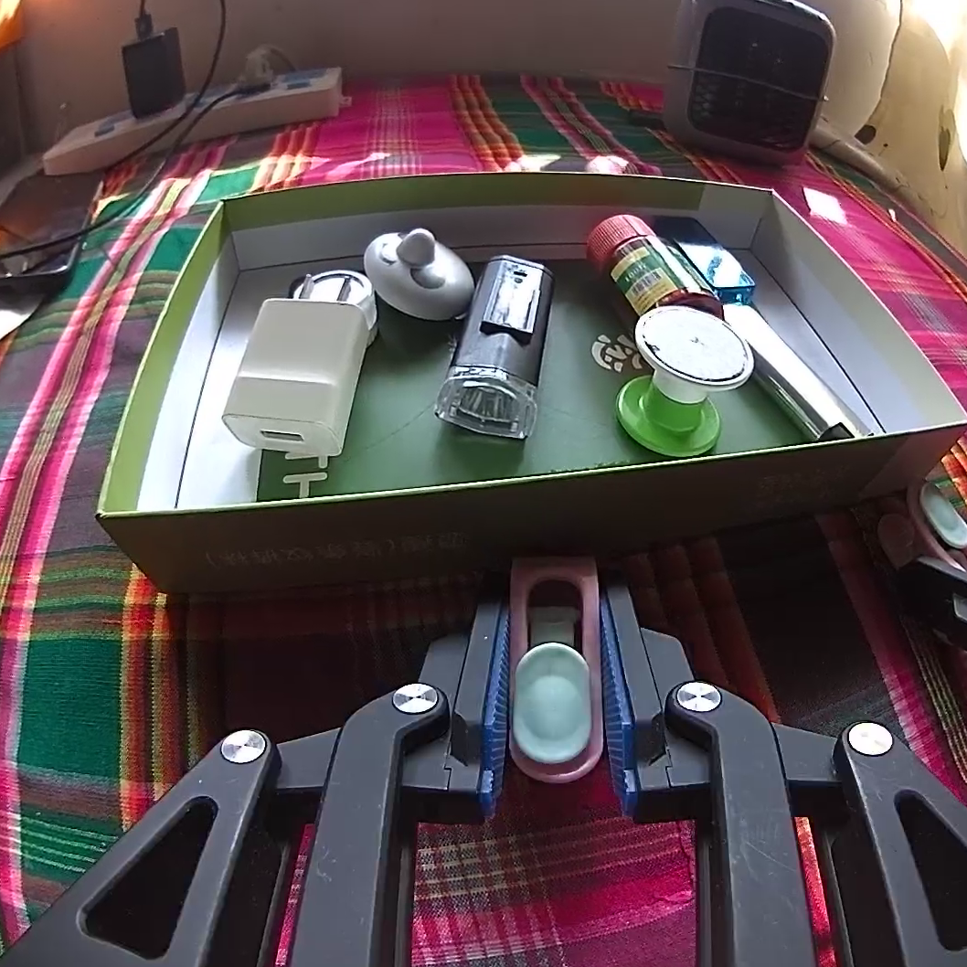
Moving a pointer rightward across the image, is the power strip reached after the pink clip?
no
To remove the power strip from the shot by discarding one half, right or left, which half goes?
left
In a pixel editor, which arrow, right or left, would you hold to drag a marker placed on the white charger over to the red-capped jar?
right
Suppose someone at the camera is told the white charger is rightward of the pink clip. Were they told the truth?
no
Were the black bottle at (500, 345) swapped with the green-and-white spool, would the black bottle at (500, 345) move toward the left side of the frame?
no
